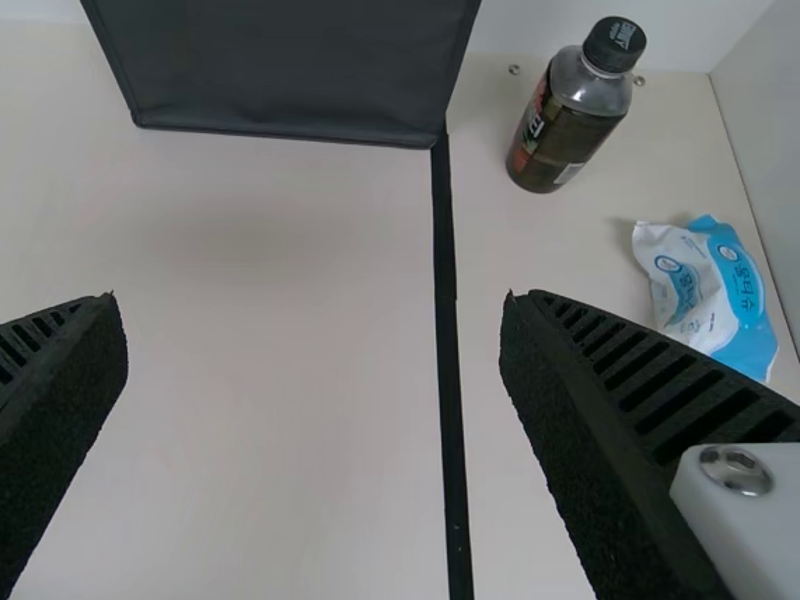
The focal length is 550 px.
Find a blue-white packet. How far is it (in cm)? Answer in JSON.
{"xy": [708, 295], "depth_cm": 42.4}
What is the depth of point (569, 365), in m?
0.09
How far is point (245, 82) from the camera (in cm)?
47.4
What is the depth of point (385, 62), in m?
0.45
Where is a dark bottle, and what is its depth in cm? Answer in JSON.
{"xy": [580, 101], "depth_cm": 41.7}
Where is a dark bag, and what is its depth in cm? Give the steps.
Position in the image: (321, 38)
Edges: (100, 42), (465, 42)
Size in pixels = 465 - 100 = 365 px
Actual size ≈ 29.0 cm
Depth = focal length · actual size / size in pixels = 550 · 29.0 / 365 = 43.7 cm
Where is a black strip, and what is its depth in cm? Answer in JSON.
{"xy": [443, 220], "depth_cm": 50.7}
